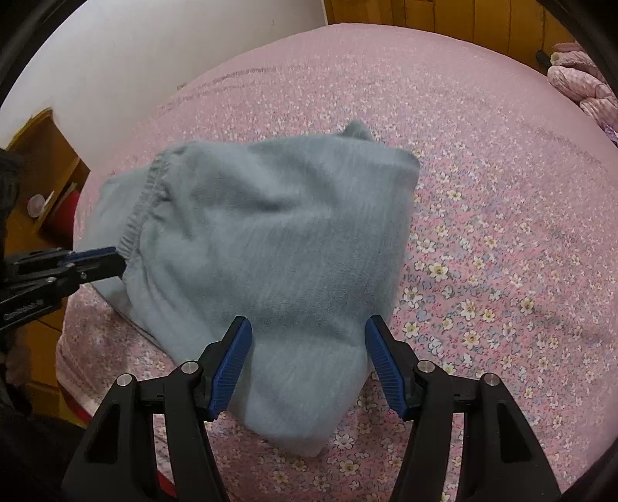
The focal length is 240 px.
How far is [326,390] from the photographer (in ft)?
0.316

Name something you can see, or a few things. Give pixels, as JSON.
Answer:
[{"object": "wooden shelf", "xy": [42, 162]}, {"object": "pants", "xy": [278, 239]}]

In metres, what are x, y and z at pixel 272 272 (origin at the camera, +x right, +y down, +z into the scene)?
(-0.017, 0.007, 0.116)

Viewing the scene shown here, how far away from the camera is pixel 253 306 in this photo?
114mm

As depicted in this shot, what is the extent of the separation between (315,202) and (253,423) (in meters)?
0.121

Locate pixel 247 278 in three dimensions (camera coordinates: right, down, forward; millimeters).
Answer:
(-31, 10, 118)

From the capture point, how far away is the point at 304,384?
99 millimetres

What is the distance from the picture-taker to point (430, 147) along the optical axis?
7.03 inches

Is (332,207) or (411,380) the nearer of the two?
(411,380)

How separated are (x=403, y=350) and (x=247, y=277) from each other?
0.081m

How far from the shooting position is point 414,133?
7.50 inches

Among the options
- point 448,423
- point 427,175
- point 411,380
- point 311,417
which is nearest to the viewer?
point 448,423

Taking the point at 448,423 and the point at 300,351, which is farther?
the point at 300,351

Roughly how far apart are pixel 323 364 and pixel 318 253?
0.053 m

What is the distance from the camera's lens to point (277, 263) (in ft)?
0.385

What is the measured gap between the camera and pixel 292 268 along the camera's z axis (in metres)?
0.115

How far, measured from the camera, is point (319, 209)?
12.2cm

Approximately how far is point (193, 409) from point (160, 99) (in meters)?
1.800
